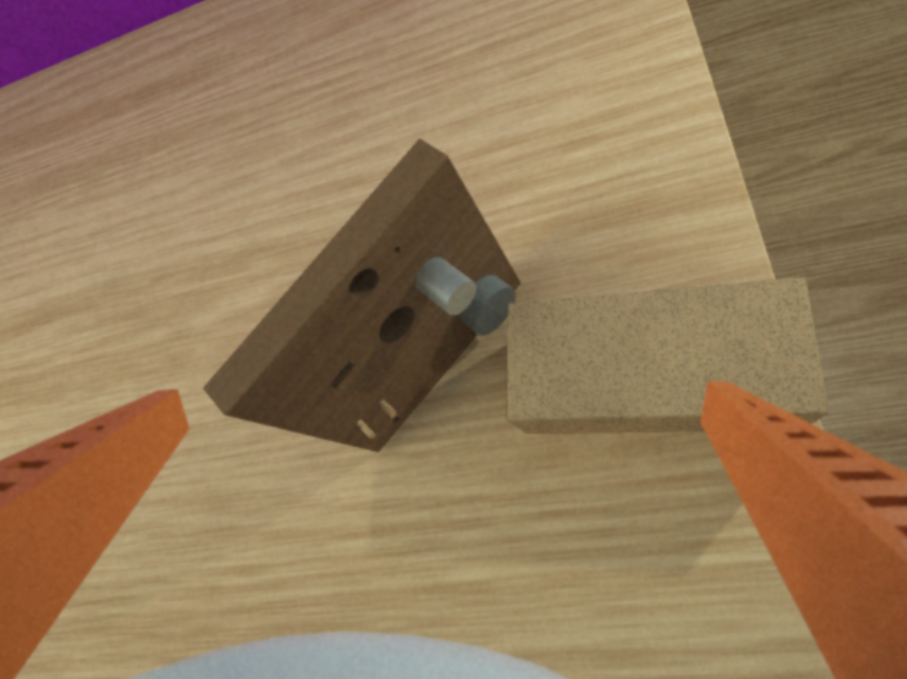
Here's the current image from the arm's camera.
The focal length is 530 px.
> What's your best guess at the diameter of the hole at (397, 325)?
2.6 cm
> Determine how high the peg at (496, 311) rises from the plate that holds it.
1.5 cm
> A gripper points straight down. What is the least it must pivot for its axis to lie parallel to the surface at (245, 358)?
90°
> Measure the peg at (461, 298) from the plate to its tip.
2.6 cm
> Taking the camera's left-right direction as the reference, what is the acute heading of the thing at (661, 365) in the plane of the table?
3°
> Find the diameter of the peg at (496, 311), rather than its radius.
3.9 cm
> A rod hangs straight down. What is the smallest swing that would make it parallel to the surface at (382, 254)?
0°
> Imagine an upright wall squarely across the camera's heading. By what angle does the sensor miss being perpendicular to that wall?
28°
